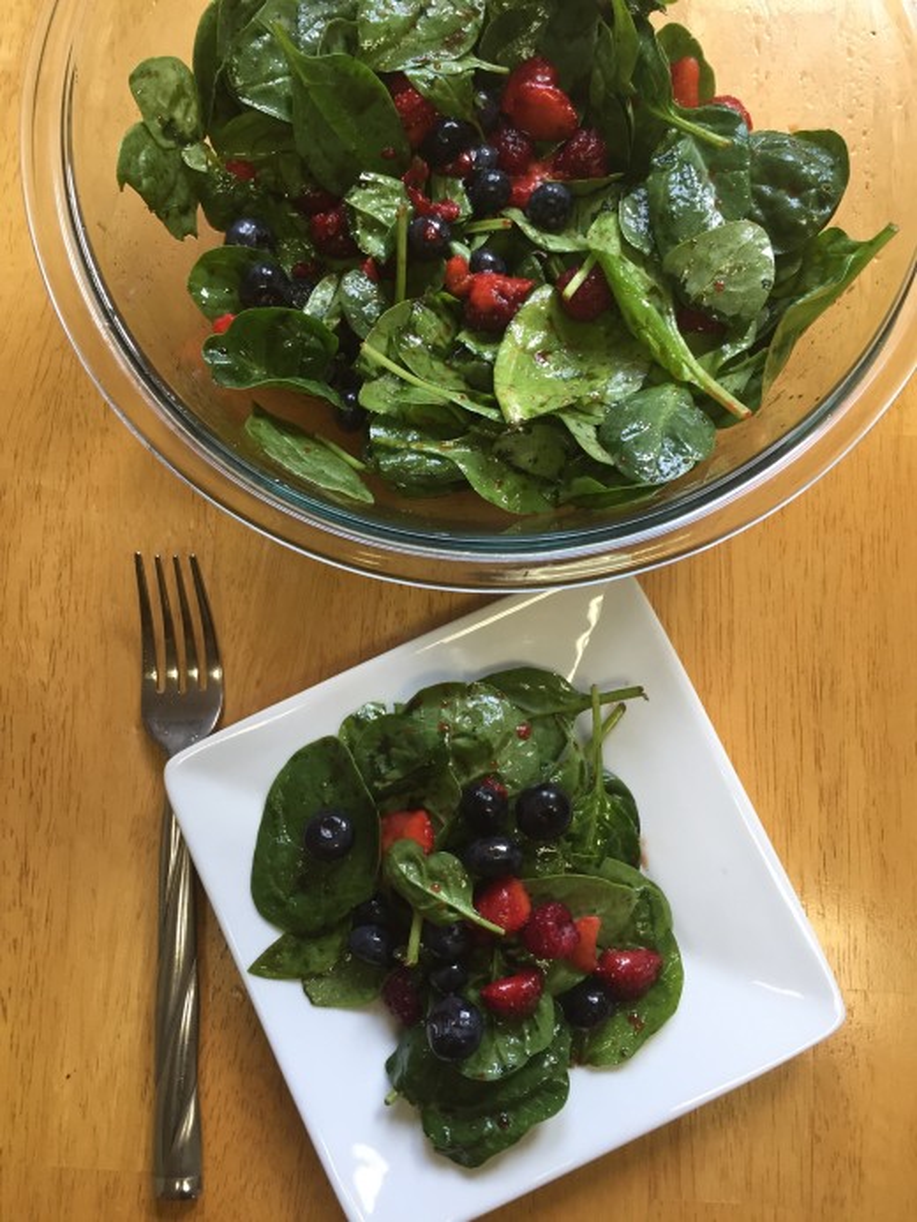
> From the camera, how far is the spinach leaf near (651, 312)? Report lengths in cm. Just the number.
49.0
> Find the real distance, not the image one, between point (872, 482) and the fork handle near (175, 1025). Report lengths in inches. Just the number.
10.7
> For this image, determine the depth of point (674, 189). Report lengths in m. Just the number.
0.495
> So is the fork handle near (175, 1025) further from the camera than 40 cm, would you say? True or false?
True
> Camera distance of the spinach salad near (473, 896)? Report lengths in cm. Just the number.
52.8
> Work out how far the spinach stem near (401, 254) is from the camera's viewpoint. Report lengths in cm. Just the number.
49.4
